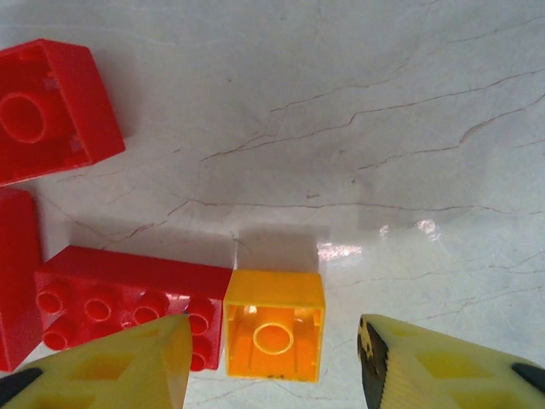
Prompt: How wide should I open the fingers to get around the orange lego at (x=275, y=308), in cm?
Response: 3.1 centimetres.

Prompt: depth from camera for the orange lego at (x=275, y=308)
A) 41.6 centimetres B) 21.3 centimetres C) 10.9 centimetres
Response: C

